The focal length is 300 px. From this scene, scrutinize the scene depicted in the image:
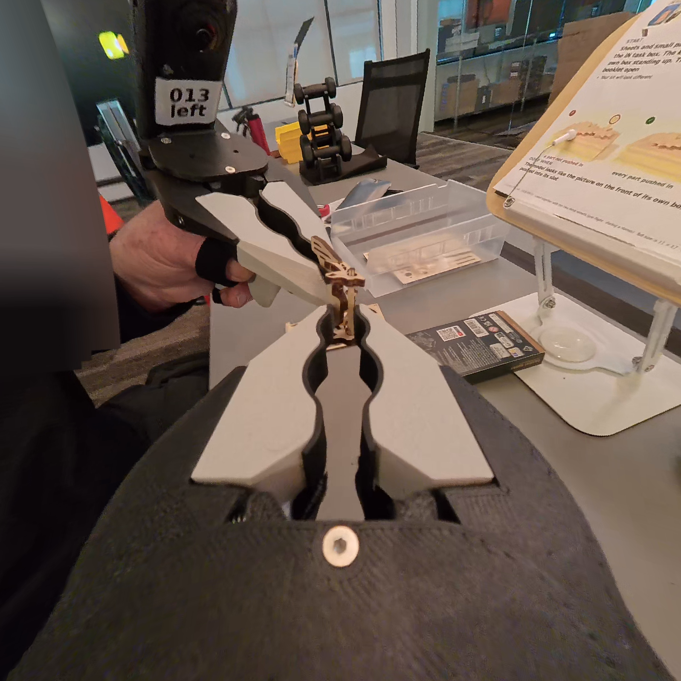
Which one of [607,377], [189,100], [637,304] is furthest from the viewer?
[637,304]

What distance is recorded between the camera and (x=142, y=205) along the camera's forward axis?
6.276 feet

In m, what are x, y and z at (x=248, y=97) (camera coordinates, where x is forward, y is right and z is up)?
(4.094, -1.249, 3.286)

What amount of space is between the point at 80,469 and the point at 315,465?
0.309 m

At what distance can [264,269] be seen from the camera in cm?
16.7

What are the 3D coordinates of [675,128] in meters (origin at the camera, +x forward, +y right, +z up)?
(0.256, 0.290, 0.183)

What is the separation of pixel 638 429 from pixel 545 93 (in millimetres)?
6470

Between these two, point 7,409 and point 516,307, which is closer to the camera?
point 7,409

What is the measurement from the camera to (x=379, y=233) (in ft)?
2.278

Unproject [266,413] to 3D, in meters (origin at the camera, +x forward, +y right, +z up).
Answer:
(0.079, -0.019, -0.019)

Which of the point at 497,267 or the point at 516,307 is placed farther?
the point at 497,267

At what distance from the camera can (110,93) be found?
102.92 inches

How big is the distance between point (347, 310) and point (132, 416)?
0.417 meters

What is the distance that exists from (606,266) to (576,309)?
0.686 ft

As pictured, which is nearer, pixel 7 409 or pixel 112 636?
pixel 112 636

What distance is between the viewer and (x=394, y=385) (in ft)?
0.286

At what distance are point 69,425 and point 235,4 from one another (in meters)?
0.335

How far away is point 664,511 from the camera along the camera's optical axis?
10.16 inches

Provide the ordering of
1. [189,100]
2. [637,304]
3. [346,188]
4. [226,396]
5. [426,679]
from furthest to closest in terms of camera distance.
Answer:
[346,188]
[637,304]
[189,100]
[226,396]
[426,679]

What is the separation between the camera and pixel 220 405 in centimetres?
8.0

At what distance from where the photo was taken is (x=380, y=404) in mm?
81

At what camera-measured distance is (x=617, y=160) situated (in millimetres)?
284

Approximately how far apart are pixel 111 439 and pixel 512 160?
58.2 cm
